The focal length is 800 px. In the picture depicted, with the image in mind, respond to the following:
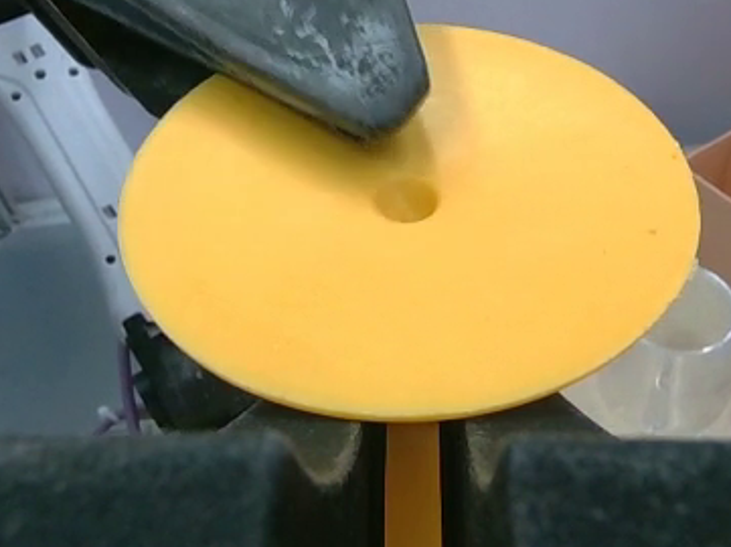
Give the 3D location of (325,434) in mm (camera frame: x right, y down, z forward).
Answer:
(-4, 15, 79)

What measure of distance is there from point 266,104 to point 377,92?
0.020 meters

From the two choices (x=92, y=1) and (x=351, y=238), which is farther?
(x=92, y=1)

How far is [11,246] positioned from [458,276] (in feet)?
2.450

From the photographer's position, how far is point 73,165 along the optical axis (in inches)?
17.69

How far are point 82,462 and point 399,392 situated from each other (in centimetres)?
4.9

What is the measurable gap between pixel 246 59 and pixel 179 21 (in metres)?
0.013

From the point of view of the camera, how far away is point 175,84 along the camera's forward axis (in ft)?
0.475

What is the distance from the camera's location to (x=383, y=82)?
0.344 ft

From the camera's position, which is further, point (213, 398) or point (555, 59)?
point (213, 398)

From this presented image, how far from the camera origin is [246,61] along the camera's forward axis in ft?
0.363

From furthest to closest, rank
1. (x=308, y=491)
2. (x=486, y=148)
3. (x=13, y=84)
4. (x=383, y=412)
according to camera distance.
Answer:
(x=13, y=84)
(x=486, y=148)
(x=383, y=412)
(x=308, y=491)

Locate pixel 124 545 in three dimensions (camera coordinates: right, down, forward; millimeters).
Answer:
(-10, 11, 34)

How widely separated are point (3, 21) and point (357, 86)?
41.6 centimetres

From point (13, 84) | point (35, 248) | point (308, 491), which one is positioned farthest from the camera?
point (35, 248)

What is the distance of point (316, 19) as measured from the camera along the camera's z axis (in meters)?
0.111

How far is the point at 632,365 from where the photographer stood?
0.392m

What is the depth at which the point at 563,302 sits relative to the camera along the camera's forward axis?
88mm

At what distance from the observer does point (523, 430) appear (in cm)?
7.9

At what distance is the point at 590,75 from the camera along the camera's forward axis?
0.380 ft

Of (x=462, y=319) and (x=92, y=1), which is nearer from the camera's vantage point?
(x=462, y=319)

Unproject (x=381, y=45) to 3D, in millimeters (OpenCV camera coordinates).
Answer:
(2, -31, 107)
